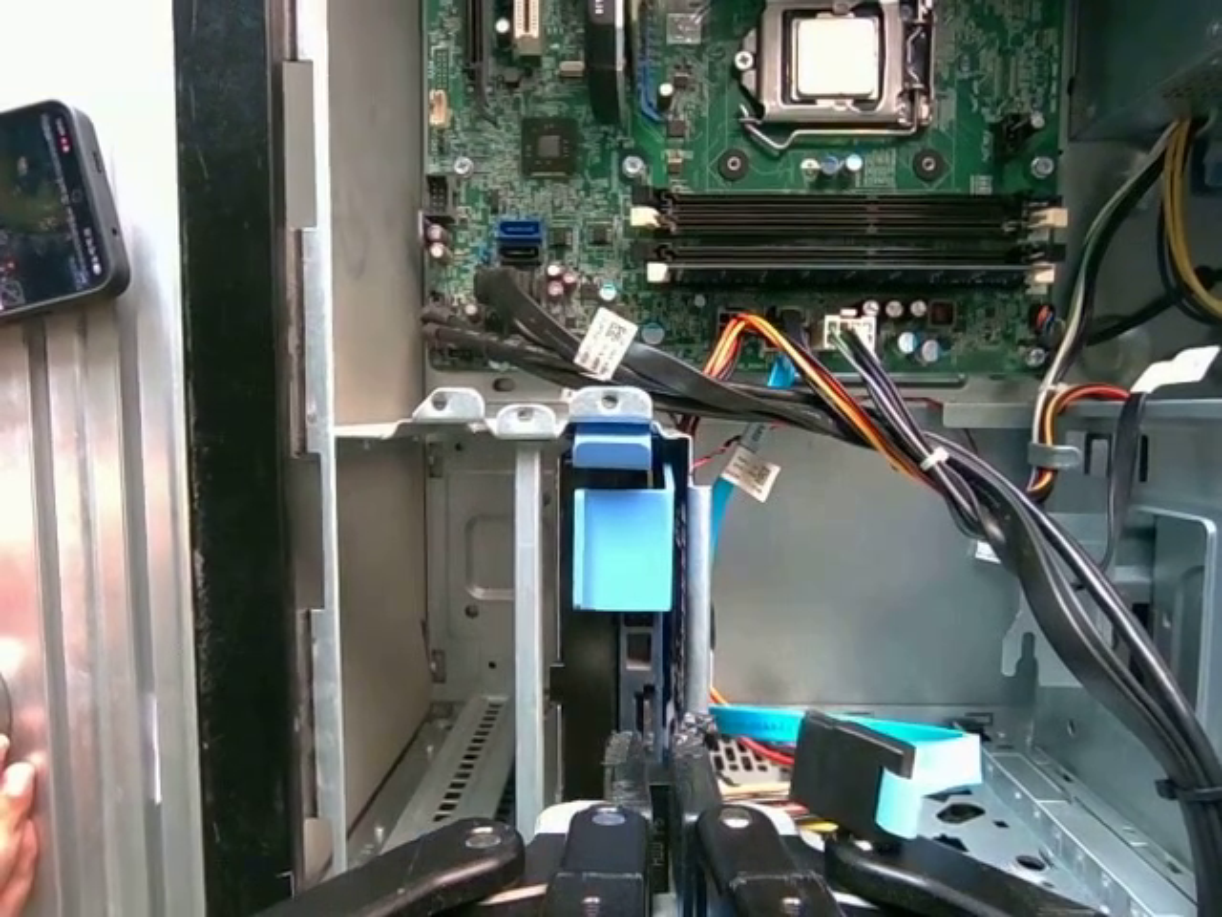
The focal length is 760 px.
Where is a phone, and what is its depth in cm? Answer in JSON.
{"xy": [48, 199], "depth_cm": 30.1}
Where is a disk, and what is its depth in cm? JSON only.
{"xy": [623, 543], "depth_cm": 16.1}
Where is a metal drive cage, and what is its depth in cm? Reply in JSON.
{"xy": [449, 575], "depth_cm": 31.8}
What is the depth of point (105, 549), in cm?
32.5
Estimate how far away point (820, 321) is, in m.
0.279
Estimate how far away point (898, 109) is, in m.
0.286
